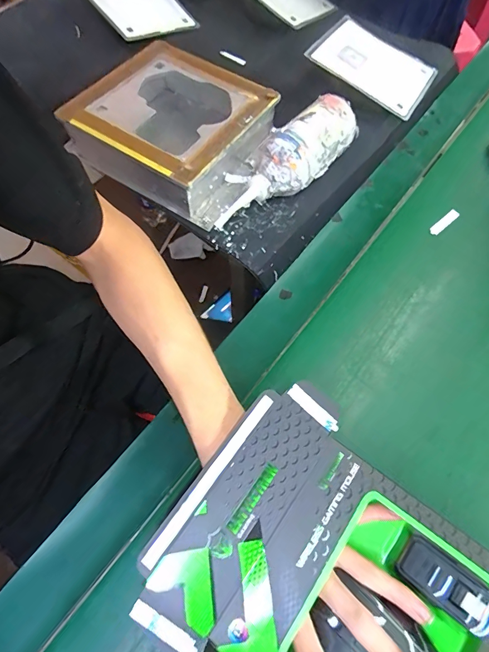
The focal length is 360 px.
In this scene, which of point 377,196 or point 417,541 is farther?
point 377,196

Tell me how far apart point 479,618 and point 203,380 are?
255 mm

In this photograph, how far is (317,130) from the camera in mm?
435

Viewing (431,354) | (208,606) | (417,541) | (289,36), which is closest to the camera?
(208,606)

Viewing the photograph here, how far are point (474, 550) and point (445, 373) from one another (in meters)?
0.168

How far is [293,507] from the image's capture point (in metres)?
0.269

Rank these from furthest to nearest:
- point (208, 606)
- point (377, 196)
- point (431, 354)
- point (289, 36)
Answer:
point (289, 36) → point (377, 196) → point (431, 354) → point (208, 606)

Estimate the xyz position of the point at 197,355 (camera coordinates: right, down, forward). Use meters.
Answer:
(-0.040, 0.025, 0.311)

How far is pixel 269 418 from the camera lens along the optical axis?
0.288 m

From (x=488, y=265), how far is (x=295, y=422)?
311 millimetres

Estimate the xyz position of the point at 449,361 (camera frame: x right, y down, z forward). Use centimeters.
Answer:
(21.5, 3.8, 37.8)

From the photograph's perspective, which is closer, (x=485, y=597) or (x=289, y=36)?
(x=485, y=597)

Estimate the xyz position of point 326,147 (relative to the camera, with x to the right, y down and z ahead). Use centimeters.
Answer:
(10.1, -22.0, 44.6)

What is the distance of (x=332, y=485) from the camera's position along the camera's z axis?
0.274 meters

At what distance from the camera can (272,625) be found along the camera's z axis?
0.237 m

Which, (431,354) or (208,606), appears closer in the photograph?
(208,606)

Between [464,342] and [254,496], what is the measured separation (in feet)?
0.915

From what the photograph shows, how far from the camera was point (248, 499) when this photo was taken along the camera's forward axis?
0.269m

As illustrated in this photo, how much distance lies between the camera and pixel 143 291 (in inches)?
12.50

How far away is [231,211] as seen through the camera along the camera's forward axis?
460 millimetres

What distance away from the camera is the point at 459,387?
37.0 centimetres

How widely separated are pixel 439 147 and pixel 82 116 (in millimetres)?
463

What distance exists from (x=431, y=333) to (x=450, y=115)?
35.0cm
